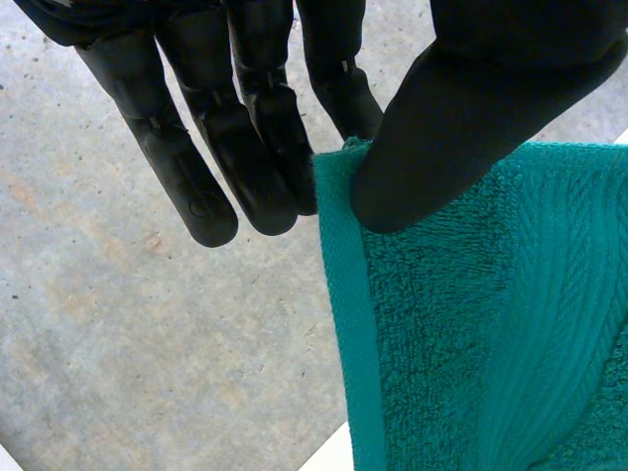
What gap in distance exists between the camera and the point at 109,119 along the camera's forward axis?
2.033ft

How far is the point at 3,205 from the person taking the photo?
574mm

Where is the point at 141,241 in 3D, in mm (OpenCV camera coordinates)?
(-265, 9, 598)

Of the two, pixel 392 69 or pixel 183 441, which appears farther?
pixel 392 69

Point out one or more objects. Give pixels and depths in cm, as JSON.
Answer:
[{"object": "concrete floor", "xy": [126, 345], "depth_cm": 57.2}]

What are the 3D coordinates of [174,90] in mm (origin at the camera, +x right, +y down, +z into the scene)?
(-232, -241, 647)

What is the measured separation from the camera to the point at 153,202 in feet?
2.004

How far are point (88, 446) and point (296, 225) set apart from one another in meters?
0.438

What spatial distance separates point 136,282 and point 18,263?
16.7cm

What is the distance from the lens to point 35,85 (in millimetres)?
608

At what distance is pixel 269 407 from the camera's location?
0.591 metres

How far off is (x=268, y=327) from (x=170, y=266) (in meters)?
0.179

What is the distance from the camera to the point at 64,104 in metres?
0.611

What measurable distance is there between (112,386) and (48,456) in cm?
11.8

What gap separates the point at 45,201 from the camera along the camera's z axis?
584mm

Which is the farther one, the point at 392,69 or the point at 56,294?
the point at 392,69

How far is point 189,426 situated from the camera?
56.8 cm
